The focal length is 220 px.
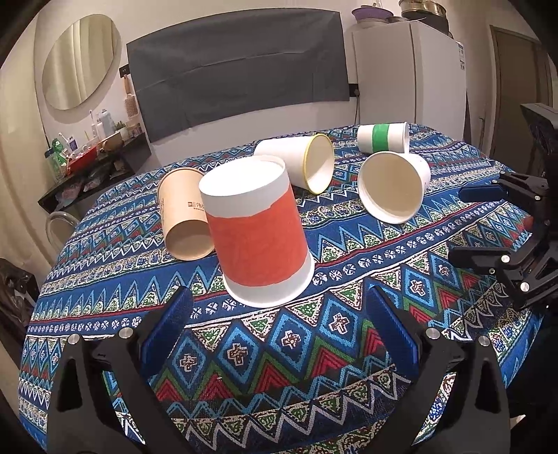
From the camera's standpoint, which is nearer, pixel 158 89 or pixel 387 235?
pixel 387 235

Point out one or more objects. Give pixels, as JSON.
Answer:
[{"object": "wide orange band", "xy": [258, 231]}]

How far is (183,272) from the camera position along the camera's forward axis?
18.9 centimetres

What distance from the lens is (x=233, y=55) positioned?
79.8 cm

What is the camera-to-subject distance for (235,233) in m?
0.117

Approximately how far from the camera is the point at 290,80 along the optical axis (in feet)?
3.113

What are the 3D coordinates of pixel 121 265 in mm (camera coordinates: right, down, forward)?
(-186, 45, 202)

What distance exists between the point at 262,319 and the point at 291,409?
70 mm

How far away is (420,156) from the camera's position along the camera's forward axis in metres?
0.214

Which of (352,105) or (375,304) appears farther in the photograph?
(352,105)

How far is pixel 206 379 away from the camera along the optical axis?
109 millimetres

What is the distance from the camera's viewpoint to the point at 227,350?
125mm

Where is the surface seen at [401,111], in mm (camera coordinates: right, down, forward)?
(610, -570, 820)

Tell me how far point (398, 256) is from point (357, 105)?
1.294 metres

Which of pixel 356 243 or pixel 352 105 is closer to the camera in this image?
pixel 356 243

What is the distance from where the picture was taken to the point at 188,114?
918mm

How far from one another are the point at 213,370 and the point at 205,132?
1.117 m

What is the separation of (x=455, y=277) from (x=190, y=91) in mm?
1173
